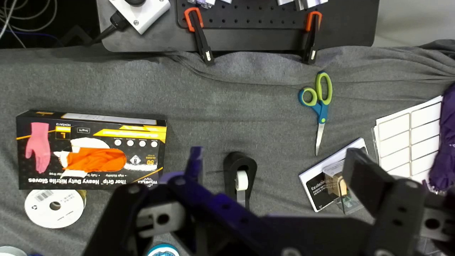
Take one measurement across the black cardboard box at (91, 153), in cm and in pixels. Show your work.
Physical size ≈ 13.7 cm
Edge pixels: (91, 115), (91, 189)
Apparent size = 189 - 115 = 74 px
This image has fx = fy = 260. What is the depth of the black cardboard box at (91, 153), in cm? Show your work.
Distance = focal length · physical size / apparent size = 260 · 13.7 / 74 = 48.1 cm
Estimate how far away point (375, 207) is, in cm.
12.9
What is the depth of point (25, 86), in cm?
46.5
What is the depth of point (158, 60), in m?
0.520
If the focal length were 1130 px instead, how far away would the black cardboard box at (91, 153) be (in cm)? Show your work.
Distance = focal length · physical size / apparent size = 1130 · 13.7 / 74 = 209.2 cm
